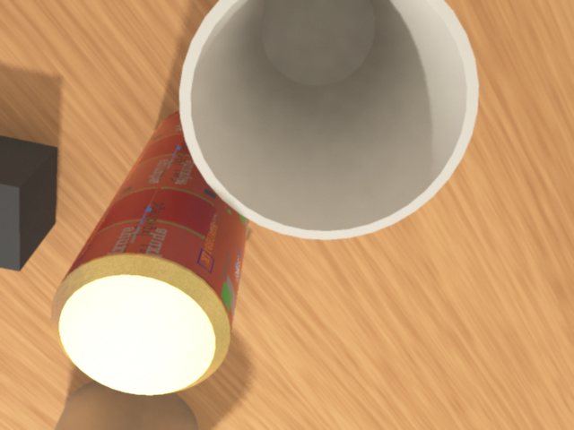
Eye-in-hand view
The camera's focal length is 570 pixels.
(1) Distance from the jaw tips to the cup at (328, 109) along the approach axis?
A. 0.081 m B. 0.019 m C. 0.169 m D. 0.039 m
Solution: C
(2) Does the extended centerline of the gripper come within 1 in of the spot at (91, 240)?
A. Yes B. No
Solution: B
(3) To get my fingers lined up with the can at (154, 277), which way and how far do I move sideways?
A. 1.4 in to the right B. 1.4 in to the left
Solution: B
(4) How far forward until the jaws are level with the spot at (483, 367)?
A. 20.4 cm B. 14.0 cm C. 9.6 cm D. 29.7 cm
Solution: A
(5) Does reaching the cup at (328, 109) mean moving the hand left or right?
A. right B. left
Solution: A
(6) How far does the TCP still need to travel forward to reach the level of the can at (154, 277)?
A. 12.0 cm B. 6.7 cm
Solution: B
